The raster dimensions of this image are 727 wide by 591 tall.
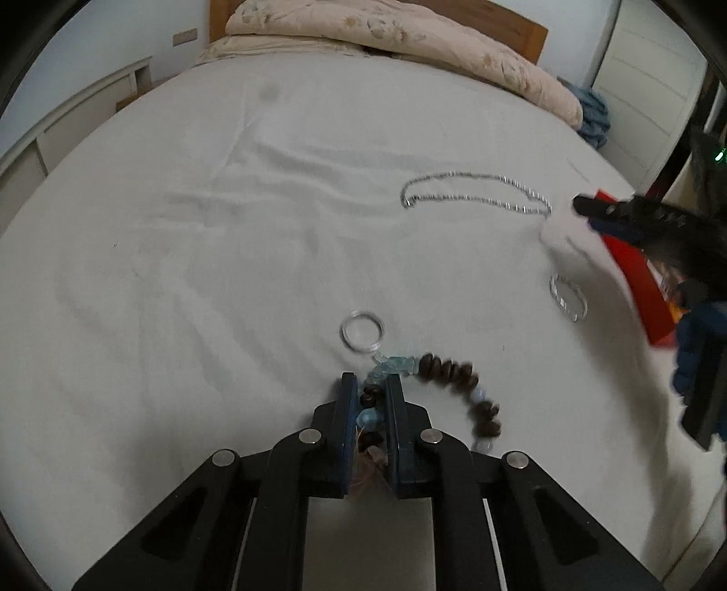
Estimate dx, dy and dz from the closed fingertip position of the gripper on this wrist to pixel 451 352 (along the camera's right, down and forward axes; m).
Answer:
(0.043, -0.012, 0.009)

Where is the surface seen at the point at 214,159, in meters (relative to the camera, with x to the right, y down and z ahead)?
(-0.147, -0.142, 0.209)

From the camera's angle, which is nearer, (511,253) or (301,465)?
(301,465)

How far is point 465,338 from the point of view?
0.475 ft

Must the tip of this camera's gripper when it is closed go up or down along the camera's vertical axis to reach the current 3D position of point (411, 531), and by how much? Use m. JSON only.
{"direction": "down", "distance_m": 0.060}

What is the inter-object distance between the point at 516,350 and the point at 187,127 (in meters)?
0.437

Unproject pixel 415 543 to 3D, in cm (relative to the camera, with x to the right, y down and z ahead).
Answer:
(2.0, 10.0, 8.7)

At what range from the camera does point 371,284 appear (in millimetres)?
154

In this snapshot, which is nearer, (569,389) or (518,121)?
(569,389)

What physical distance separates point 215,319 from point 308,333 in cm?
5.1

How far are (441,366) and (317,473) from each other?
8.1cm

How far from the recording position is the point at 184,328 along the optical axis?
0.405 feet

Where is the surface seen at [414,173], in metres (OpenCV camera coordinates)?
(0.041, -0.122, 0.228)

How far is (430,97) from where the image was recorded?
0.427 m

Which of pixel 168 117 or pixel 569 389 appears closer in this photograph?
pixel 569 389

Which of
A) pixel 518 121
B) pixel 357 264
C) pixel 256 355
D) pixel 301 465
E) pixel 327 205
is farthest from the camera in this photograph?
pixel 518 121

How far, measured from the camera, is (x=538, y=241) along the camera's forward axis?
8.18 inches

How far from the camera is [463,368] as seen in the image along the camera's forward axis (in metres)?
0.128

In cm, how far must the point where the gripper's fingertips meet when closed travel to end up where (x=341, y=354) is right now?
1.8

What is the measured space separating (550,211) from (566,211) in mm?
41

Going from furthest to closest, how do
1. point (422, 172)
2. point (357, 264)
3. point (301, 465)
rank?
1. point (422, 172)
2. point (357, 264)
3. point (301, 465)

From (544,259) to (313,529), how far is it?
23.7cm

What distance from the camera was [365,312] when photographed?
0.145m

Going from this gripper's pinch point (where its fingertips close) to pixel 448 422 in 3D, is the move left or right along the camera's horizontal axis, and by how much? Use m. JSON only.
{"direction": "right", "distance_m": 0.038}

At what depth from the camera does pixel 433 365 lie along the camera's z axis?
12.8 centimetres

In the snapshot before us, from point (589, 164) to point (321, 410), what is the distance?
0.792 metres

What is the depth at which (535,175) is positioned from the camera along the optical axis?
0.295 meters
